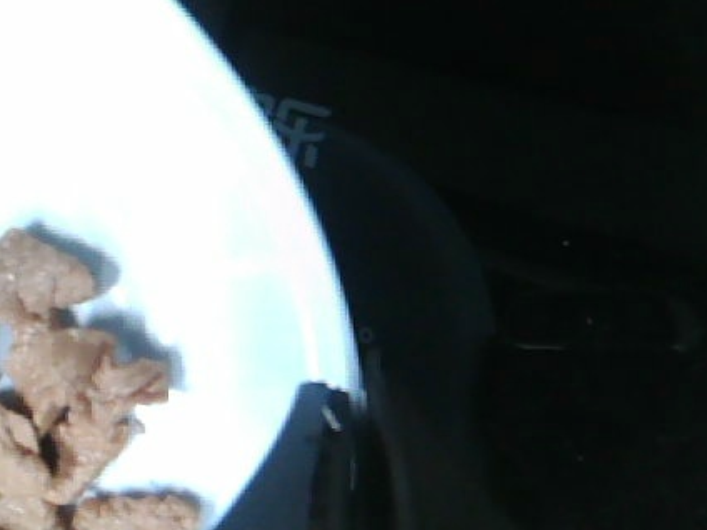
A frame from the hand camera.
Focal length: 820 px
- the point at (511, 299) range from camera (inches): 7.1
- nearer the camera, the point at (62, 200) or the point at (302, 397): point at (302, 397)
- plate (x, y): (10, 85)
